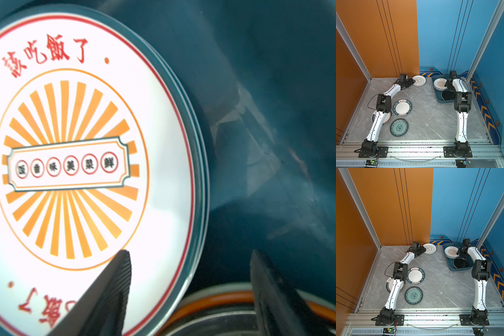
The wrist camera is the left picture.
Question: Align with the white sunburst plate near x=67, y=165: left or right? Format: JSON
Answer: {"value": "left"}

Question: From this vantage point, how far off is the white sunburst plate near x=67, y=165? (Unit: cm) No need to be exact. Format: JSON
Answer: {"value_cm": 13}

